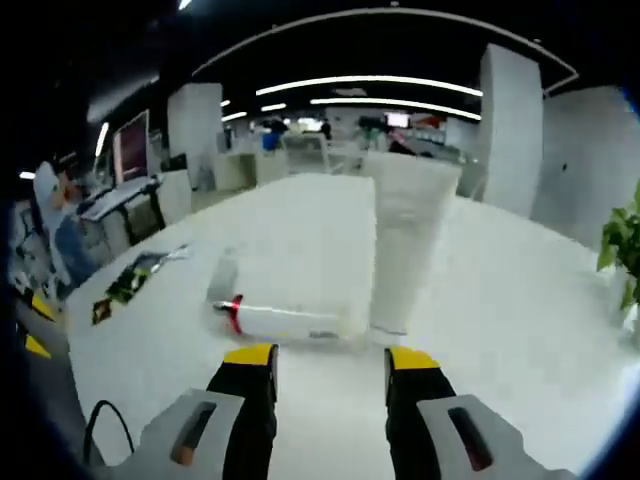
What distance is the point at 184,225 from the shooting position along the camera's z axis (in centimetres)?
47.9

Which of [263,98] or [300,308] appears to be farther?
[263,98]

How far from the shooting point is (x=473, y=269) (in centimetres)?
33.7

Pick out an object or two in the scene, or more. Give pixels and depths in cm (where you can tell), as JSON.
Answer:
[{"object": "pouch", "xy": [135, 280]}, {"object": "white tube", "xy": [285, 322], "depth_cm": 20.8}, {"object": "white table", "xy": [520, 300]}, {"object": "red band", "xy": [235, 314]}]

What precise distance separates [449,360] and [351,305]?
5.59 inches

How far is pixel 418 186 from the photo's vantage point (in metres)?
0.124

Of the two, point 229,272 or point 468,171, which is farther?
point 468,171

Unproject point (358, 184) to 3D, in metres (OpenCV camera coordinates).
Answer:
(0.107, -0.270, 0.838)

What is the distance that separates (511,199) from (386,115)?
3171 mm

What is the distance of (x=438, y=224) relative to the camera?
0.429 ft

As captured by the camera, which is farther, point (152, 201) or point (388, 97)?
point (388, 97)

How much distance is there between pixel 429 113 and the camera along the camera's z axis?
3.597 metres

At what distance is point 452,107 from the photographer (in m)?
3.341

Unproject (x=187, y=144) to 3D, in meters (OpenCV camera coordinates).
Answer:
(-2.824, -2.065, 3.043)

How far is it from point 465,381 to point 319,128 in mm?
4894

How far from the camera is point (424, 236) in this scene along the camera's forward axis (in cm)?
13.5

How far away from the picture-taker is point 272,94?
3766 mm

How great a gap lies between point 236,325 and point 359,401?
0.148 m
